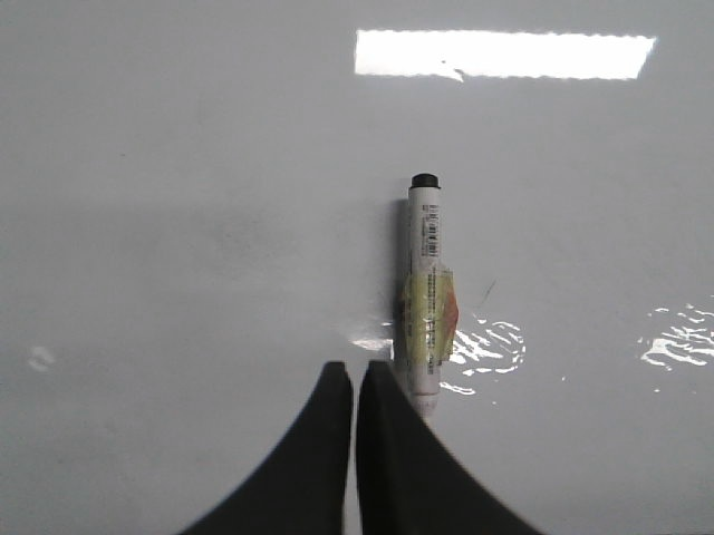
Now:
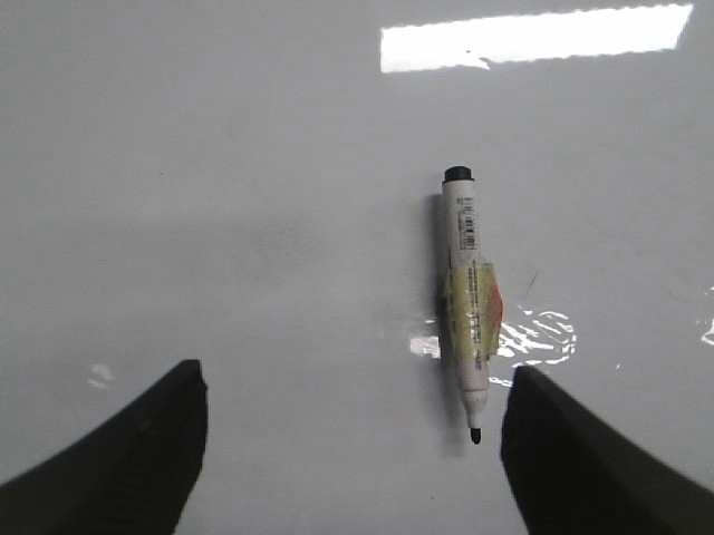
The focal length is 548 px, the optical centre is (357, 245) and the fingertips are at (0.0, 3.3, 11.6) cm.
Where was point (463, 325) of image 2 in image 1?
[419, 329]
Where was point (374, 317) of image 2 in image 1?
[331, 316]
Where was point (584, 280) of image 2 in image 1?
[537, 293]
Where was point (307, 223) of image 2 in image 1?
[271, 218]
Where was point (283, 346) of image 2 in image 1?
[237, 340]
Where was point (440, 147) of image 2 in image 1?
[408, 154]
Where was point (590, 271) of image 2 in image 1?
[544, 285]
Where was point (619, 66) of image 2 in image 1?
[587, 90]
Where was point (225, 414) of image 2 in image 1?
[171, 405]
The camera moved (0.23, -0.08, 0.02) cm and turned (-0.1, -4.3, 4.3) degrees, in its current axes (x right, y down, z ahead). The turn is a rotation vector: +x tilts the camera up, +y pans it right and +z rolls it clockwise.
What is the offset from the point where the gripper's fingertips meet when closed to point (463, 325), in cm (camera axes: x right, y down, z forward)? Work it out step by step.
In image 1: (419, 329)
Lens distortion: small
Corrected for the turn = (419, 329) rotated by (0.1, 4.3, -4.3) degrees = (467, 323)
Disparity in x = 467 - 463 = 4 px, too small to triangulate
Estimated depth ≈ 25.6 cm
Right of the camera = (x - centre x) × depth / focal length = (463 - 357) × 25.6 / 548 = 5.0 cm
Down from the camera = (y - centre y) × depth / focal length = (325 - 245) × 25.6 / 548 = 3.7 cm
Offset = (right, down, depth) - fingertips = (5.0, 3.7, 25.6) - (0.0, 3.3, 11.6) = (5.0, 0.4, 14.0) cm
Would the fingertips close on that exact spot? no
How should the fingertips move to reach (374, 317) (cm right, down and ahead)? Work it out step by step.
In image 1: (331, 316)
Lens distortion: small
Corrected for the turn = (331, 316) rotated by (0.1, 4.3, -4.3) degrees = (377, 315)
Disparity in x = 377 - 374 = 3 px, too small to triangulate
Estimated depth ≈ 28.3 cm
Right of the camera = (x - centre x) × depth / focal length = (374 - 357) × 28.3 / 548 = 0.9 cm
Down from the camera = (y - centre y) × depth / focal length = (317 - 245) × 28.3 / 548 = 3.7 cm
Offset = (right, down, depth) - fingertips = (0.9, 3.7, 28.3) - (0.0, 3.3, 11.6) = (0.9, 0.4, 16.7) cm
Would the fingertips close on that exact spot? no
